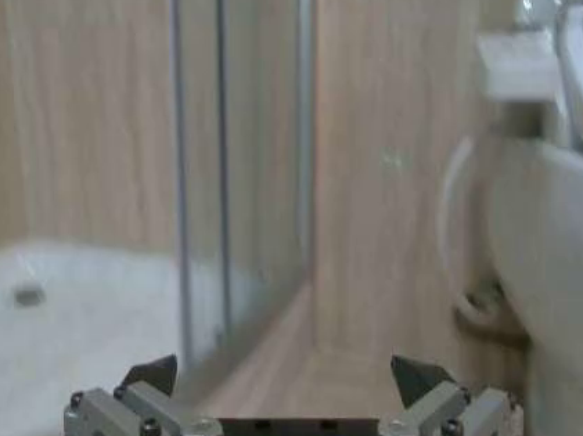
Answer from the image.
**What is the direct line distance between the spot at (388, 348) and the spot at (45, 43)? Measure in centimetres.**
around 107 cm

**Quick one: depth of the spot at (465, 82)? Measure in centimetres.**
around 94 cm

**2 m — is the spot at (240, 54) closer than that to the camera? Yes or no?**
yes

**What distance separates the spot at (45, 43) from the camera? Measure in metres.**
around 1.17 m

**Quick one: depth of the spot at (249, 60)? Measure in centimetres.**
around 79 cm

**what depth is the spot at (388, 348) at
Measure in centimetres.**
around 105 cm

